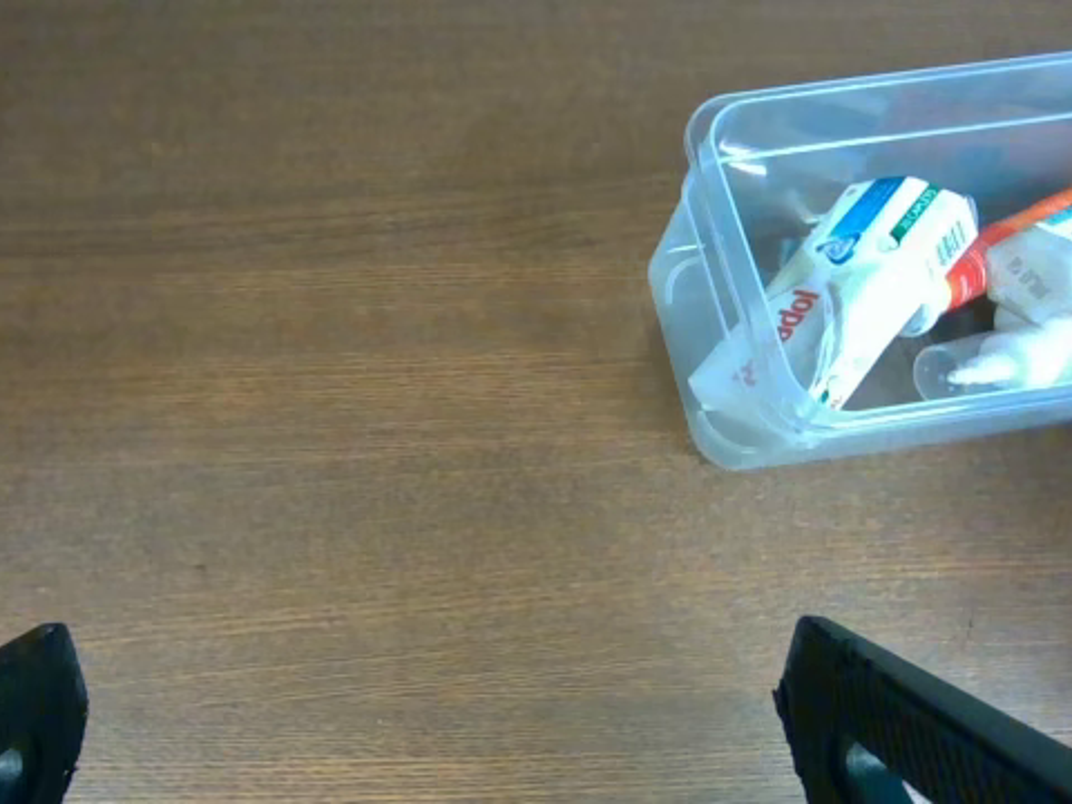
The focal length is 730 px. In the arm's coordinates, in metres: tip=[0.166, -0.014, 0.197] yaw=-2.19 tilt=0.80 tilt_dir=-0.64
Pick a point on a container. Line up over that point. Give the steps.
Container: at (1010, 126)
Going straight down, the gripper lands at: (424, 660)
Offset right in the picture: about 0.244 m
Offset up in the picture: about 0.216 m
Picture right, in the arm's axes = (cos(yaw), sin(yaw)) = (cos(-2.19), sin(-2.19)) = (-0.580, -0.814)
Picture up, in the arm's axes = (-sin(yaw), cos(yaw)) = (0.814, -0.580)
Move = offset right * picture right + offset up * picture up = 0.244 * (-0.580, -0.814) + 0.216 * (0.814, -0.580) = (0.034, -0.324) m
Target = tip + move = (0.166, -0.014) + (0.034, -0.324) = (0.200, -0.338) m
Length of the move = sqrt(0.034^2 + (-0.324)^2) = 0.326 m
Lined up before the move (within 0.02 m)? 0.326 >= 0.02, so no
